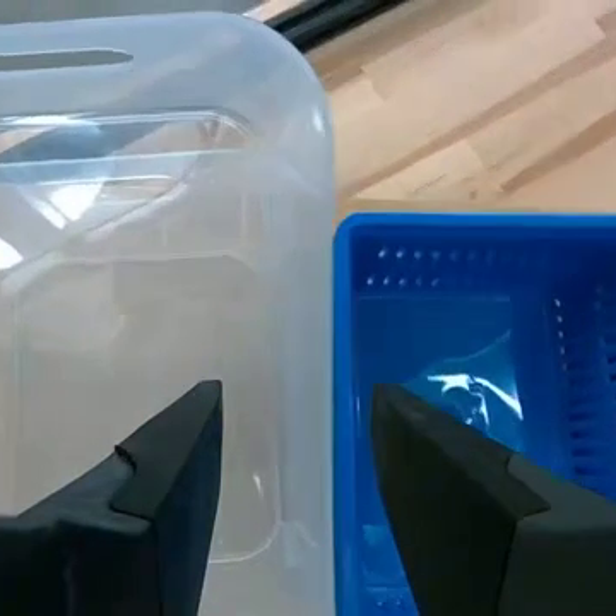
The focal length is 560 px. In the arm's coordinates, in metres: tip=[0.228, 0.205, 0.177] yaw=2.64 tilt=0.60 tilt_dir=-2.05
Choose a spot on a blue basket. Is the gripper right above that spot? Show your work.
Blue basket: at (502, 308)
Spot straight below the gripper: (282, 434)
Error right in the image ≈ 0.103 m
Error up in the image ≈ 0.056 m
Image right, in the arm's axes = (cos(yaw), sin(yaw)) = (cos(2.64), sin(2.64)) = (-0.877, 0.481)
Image up, in the arm's axes = (-sin(yaw), cos(yaw)) = (-0.481, -0.877)
Move = error right * image right + error up * image up = 0.103 * (-0.877, 0.481) + 0.056 * (-0.481, -0.877) = (-0.117, 0.000) m
Goal = tip + move = (0.228, 0.205) + (-0.117, 0.000) = (0.111, 0.205) m
Distance to move = sqrt((-0.117)^2 + 0.000^2) = 0.117 m
Lined up (within 0.02 m)? 0.117 >= 0.02, so no
